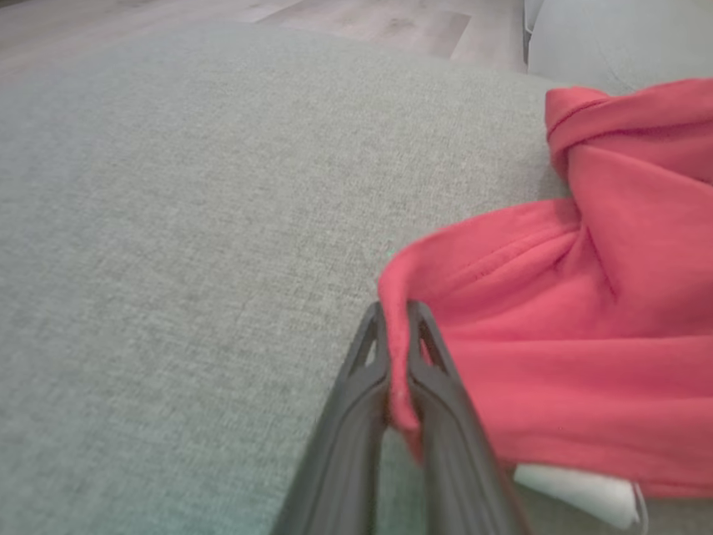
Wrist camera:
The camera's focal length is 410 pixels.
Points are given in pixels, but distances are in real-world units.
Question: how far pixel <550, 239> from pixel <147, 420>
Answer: Around 13.6 cm

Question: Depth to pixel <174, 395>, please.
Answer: Around 11.1 cm

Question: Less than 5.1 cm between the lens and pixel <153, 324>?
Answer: No

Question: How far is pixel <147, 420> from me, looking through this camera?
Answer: Around 10.7 cm

